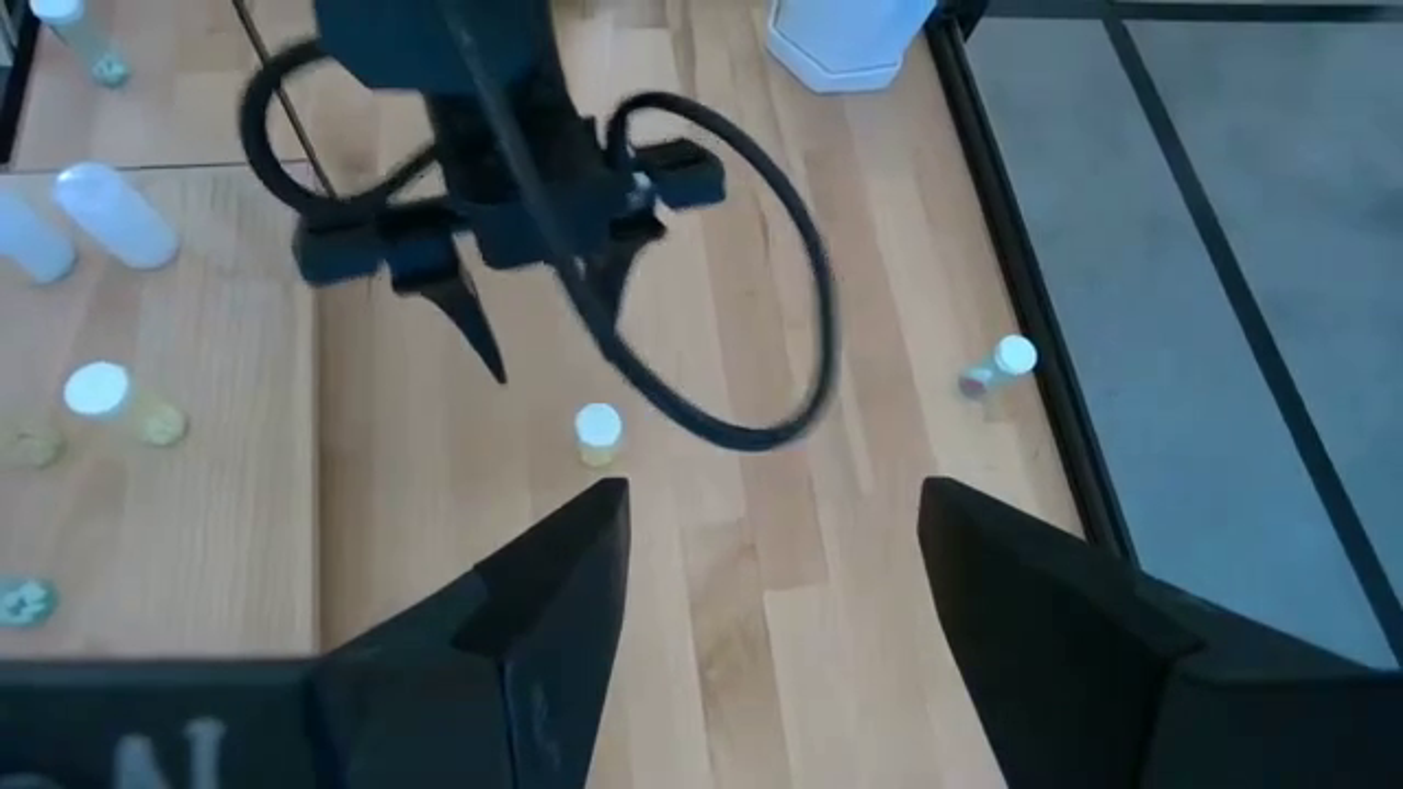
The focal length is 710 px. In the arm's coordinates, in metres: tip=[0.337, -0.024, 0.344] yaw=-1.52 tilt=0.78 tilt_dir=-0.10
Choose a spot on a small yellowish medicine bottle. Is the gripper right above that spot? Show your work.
Small yellowish medicine bottle: pixel (104, 397)
Spot straight below the gripper: (632, 650)
Error right in the image ≈ -0.261 m
Error up in the image ≈ 0.103 m
Image right, in the arm's axes = (cos(yaw), sin(yaw)) = (cos(-1.52), sin(-1.52)) = (0.051, -0.999)
Image up, in the arm's axes = (-sin(yaw), cos(yaw)) = (0.999, 0.051)
Move = error right × image right + error up × image up = -0.261 × (0.051, -0.999) + 0.103 × (0.999, 0.051) = (0.090, 0.266) m
New position = tip + move = (0.337, -0.024) + (0.090, 0.266) = (0.427, 0.242) m
Length of the move = √(0.090² + 0.266²) = 0.281 m
Lined up (within 0.02 m)? 0.281 ≥ 0.02, so no
